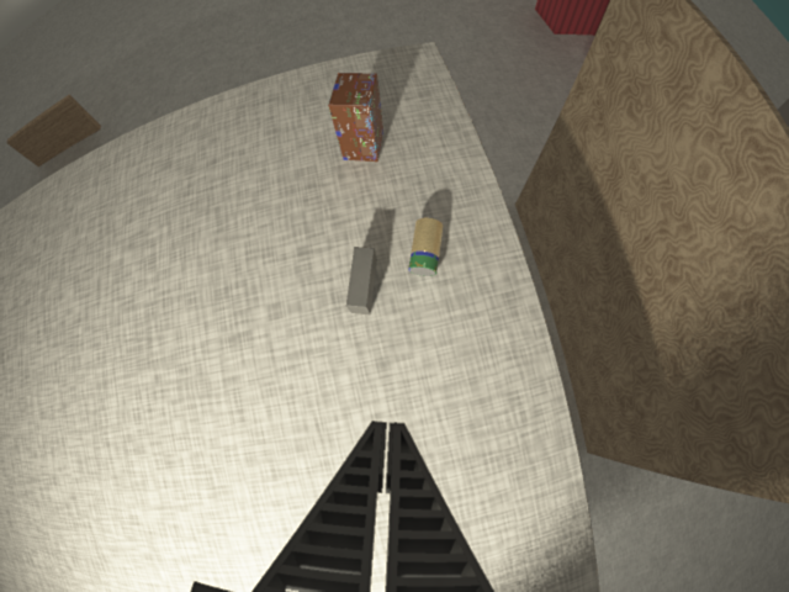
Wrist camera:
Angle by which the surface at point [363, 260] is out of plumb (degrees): 90
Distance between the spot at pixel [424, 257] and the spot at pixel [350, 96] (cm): 20
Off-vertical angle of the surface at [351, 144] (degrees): 0
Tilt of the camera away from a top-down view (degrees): 14
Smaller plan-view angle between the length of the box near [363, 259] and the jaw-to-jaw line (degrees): 88
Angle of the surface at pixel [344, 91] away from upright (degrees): 90
